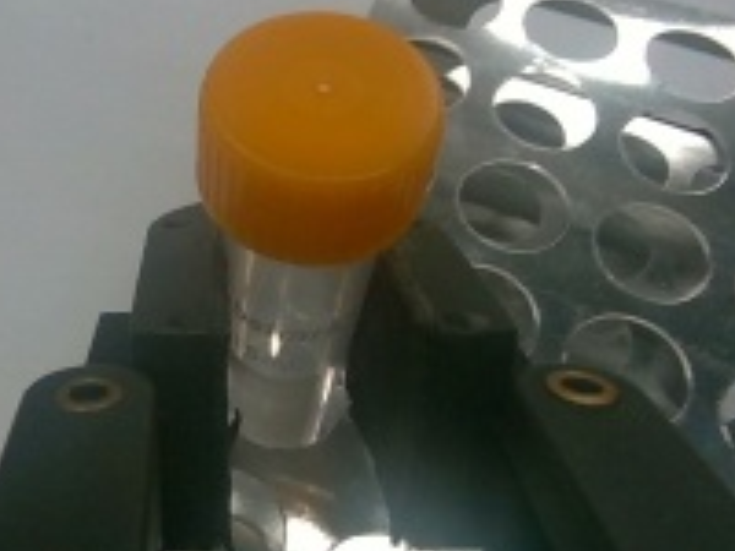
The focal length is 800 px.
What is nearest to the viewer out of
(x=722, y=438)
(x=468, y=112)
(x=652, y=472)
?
(x=652, y=472)

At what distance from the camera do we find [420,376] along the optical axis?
0.079 meters

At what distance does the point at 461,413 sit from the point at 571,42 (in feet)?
0.358

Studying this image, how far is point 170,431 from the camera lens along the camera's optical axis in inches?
2.97

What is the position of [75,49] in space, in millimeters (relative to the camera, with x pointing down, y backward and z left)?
(-72, -241, 92)

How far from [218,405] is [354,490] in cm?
3.2

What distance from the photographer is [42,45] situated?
240 millimetres

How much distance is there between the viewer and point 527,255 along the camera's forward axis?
139 mm

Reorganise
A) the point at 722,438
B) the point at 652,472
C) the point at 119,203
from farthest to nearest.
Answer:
1. the point at 119,203
2. the point at 722,438
3. the point at 652,472

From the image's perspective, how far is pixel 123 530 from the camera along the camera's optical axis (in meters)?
0.055

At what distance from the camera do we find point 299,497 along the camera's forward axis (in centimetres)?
10.0

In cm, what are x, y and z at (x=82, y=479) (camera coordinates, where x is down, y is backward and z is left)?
(1.6, -5.9, 2.2)

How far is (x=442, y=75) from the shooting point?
0.521 ft

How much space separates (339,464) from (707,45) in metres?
0.119

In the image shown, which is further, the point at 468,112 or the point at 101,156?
the point at 101,156

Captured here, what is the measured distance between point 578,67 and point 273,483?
105mm

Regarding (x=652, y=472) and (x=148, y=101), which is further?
(x=148, y=101)

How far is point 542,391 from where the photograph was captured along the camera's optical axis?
0.077m

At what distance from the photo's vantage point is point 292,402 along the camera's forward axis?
0.100 meters

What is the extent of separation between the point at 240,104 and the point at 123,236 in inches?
6.10

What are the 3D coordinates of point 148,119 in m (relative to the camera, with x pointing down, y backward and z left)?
(-0.047, -0.231, 0.065)

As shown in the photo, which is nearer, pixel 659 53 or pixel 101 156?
pixel 659 53

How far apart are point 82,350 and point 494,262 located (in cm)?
10.8
